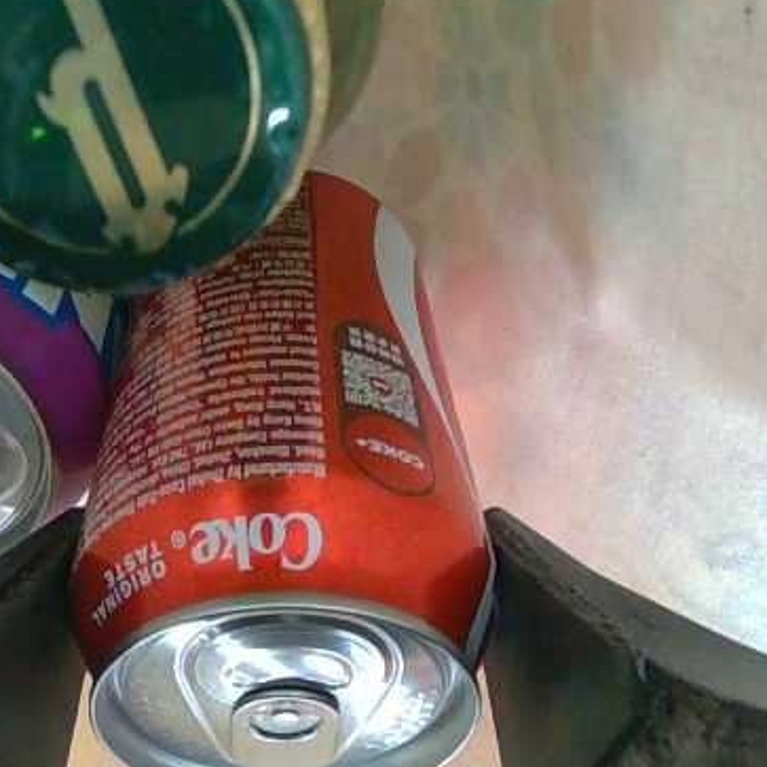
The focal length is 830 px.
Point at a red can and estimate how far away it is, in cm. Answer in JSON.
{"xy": [286, 571], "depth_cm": 10.1}
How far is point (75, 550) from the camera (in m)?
0.132
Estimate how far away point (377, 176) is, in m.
0.193
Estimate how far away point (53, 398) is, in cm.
13.9
